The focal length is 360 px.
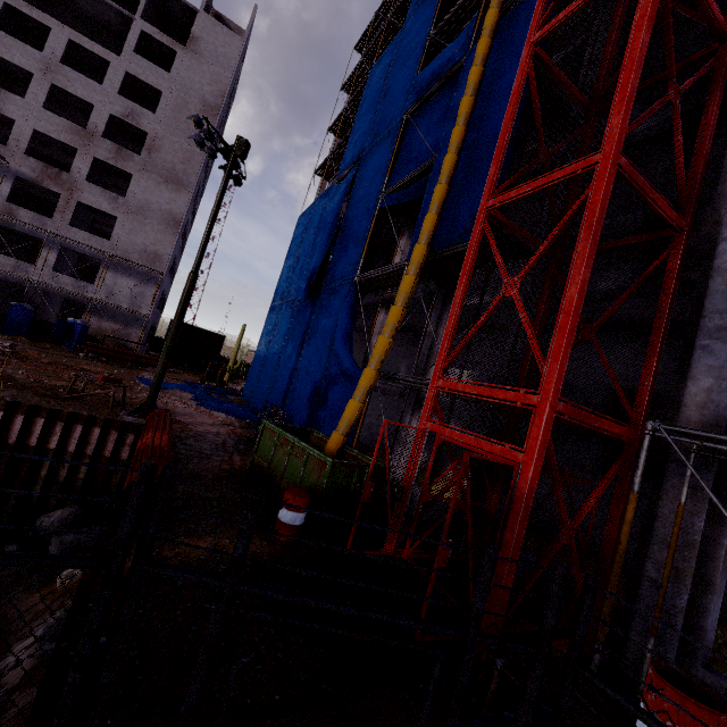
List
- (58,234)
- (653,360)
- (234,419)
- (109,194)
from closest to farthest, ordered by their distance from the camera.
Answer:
(653,360)
(234,419)
(58,234)
(109,194)

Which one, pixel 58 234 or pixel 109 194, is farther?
pixel 109 194

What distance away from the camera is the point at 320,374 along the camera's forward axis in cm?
1617

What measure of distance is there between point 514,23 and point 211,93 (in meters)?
33.3

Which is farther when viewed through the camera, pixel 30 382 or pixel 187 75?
pixel 187 75

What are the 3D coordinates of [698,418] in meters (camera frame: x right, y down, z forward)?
(5.57, 0.92, 6.05)

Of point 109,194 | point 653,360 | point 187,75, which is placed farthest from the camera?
point 187,75

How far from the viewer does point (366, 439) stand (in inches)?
891

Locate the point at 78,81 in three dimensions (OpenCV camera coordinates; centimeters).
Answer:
(-2319, -2301, 2962)

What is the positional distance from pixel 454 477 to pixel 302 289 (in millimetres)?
15933

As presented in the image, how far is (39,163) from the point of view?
28828mm

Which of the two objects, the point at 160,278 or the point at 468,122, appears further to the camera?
the point at 160,278

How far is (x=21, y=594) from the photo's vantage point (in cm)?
832

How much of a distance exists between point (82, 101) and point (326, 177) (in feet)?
71.7

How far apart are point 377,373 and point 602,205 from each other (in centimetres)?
631

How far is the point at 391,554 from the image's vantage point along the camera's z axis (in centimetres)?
721

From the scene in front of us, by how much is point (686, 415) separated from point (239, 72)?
5165 centimetres

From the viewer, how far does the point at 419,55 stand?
1716 centimetres

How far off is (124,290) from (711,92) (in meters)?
37.3

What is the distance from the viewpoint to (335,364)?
14977 mm

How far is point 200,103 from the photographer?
33719mm

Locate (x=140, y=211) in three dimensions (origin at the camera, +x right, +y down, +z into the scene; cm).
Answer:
(-1973, -1340, 3212)

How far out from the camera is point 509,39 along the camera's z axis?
1101 centimetres
